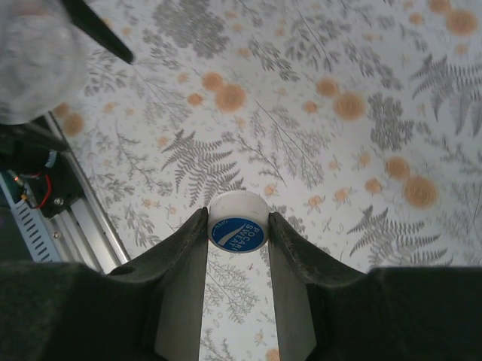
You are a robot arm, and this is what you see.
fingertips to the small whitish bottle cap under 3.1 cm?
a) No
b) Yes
b)
